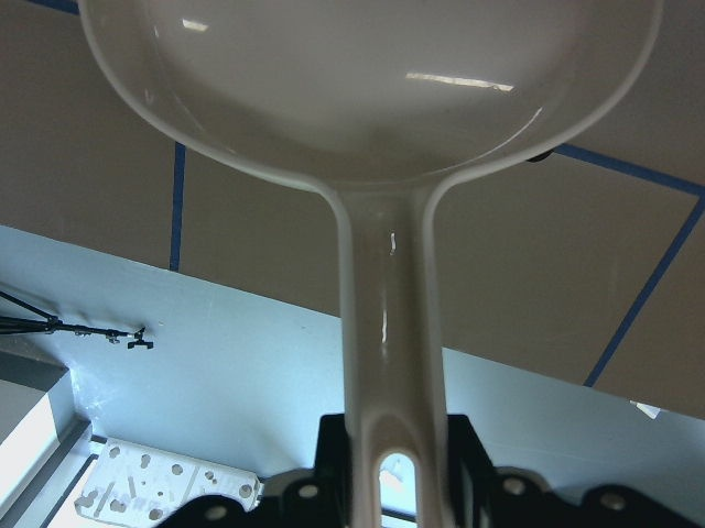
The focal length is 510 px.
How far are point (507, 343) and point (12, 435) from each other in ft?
5.439

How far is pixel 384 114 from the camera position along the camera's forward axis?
22.2 cm

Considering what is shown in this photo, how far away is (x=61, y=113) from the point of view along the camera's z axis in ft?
1.577

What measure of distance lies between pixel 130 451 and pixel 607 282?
6.507 feet

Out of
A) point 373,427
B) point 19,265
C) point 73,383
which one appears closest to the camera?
point 373,427

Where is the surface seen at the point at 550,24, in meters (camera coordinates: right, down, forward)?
(0.078, -0.097, 0.205)

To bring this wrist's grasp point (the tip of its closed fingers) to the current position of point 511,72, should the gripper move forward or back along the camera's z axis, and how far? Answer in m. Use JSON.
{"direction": "forward", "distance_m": 0.052}

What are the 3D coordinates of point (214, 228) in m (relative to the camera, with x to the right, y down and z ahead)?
(-0.144, -0.039, 0.522)

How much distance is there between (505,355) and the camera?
0.556 metres

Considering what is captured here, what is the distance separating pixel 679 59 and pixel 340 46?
32.1 centimetres

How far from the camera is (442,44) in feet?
0.712

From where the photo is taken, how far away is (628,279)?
1.630ft

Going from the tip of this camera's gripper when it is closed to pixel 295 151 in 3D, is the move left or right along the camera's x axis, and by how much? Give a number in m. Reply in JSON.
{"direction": "left", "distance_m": 0.037}

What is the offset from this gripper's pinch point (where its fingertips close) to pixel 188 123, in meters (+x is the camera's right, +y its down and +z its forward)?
(-0.076, -0.112, 0.035)

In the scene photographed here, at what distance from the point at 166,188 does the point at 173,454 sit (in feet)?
5.742

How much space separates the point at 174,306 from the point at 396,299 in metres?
1.506

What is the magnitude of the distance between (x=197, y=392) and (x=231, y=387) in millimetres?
129

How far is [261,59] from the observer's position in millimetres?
220

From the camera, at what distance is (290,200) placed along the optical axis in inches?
19.60

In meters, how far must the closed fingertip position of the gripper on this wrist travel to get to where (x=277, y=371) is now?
1.510

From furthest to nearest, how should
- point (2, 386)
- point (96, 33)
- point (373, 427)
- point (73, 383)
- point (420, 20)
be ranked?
point (73, 383) → point (2, 386) → point (420, 20) → point (96, 33) → point (373, 427)

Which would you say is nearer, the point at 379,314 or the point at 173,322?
the point at 379,314

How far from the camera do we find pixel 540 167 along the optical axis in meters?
0.454

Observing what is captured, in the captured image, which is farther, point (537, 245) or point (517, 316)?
point (517, 316)

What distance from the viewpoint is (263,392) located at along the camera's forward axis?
1.678 metres

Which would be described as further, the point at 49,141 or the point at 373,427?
the point at 49,141

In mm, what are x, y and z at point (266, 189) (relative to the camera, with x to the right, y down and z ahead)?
(-87, -74, 495)
